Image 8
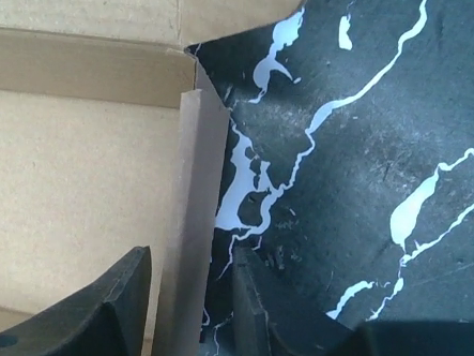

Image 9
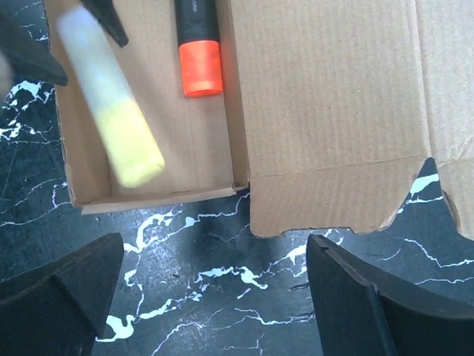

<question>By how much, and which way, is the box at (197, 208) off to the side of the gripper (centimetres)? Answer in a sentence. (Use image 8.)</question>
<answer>The arm's lateral step to align the jaws with the box at (197, 208) is 0.4 cm to the right.</answer>
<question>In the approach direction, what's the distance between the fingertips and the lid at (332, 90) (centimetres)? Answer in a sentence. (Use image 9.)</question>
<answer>Measured along the approach axis, the fingertips are short of the lid at (332, 90) by 6.9 cm.</answer>
